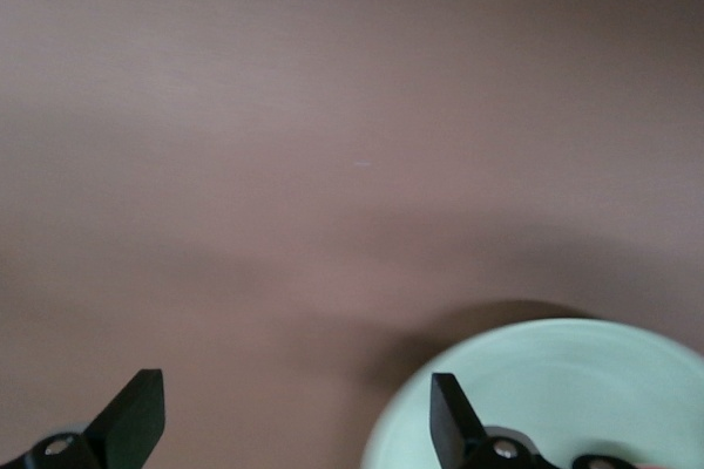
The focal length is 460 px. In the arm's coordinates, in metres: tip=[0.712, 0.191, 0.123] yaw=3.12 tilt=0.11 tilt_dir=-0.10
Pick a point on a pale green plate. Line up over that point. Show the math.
Pale green plate: at (588, 386)
Going straight down, the gripper lands at: (334, 290)
Gap right in the image ≈ 0.155 m
Gap up in the image ≈ -0.056 m
Image right, in the arm's axes = (cos(yaw), sin(yaw)) = (cos(3.12), sin(3.12)) = (-1.000, 0.022)
Image up, in the arm's axes = (-sin(yaw), cos(yaw)) = (-0.022, -1.000)
Move = gap right * image right + gap up * image up = 0.155 * (-1.000, 0.022) + (-0.056) * (-0.022, -1.000) = (-0.154, 0.059) m
Target = tip + move = (0.712, 0.191) + (-0.154, 0.059) = (0.558, 0.250) m
Length of the move = sqrt((-0.154)^2 + 0.059^2) = 0.165 m
Lined up already (within 0.02 m)? 0.165 >= 0.02, so no
